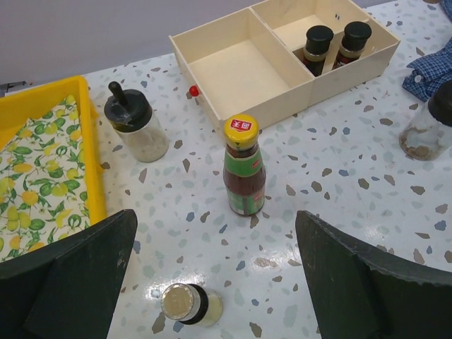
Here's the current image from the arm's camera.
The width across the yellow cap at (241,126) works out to 0.031 m.
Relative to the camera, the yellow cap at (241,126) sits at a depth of 0.253 m.
